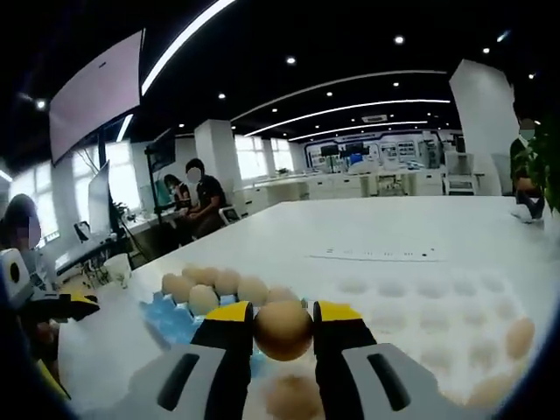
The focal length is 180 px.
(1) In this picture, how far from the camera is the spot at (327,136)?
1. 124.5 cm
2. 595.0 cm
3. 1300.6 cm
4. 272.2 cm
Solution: 2.
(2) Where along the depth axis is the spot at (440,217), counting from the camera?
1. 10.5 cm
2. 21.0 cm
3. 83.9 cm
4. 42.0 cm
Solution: 4.
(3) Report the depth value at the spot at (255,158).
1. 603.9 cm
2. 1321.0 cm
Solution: 1.
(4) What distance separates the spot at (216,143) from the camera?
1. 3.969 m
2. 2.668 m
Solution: 1.
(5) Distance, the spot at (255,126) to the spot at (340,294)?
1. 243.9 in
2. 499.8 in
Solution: 1.
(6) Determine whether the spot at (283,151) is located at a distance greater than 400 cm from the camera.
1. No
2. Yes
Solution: 2.
